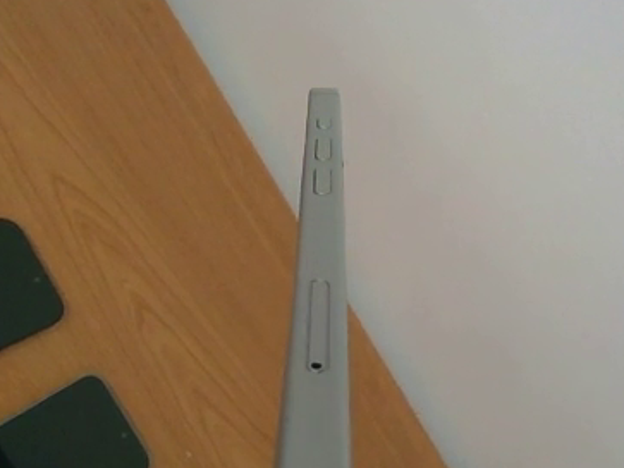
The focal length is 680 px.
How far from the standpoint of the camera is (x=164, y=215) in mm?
497

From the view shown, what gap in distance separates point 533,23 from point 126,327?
33.9 centimetres

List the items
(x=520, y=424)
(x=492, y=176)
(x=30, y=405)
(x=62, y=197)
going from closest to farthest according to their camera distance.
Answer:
(x=30, y=405), (x=62, y=197), (x=492, y=176), (x=520, y=424)

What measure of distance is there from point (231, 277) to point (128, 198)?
0.098 meters

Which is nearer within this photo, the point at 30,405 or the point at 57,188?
the point at 30,405

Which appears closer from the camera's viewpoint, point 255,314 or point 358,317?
point 255,314

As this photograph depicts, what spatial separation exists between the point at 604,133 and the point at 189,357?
1.057 feet

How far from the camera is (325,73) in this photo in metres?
0.553

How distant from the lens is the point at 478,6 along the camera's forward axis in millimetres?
476

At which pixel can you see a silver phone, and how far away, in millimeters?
(320,295), 103 millimeters

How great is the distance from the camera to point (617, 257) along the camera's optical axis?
1.593 feet

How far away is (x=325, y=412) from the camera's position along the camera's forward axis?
86mm

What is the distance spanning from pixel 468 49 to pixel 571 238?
0.157 metres

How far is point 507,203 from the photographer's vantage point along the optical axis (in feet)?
1.685

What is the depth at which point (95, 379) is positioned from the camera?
39.6cm

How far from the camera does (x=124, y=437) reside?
15.45 inches

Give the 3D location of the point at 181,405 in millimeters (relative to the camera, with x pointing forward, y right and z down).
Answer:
(440, -87, 114)

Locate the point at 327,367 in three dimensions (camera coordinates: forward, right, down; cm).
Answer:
(9.2, 0.2, 1.8)
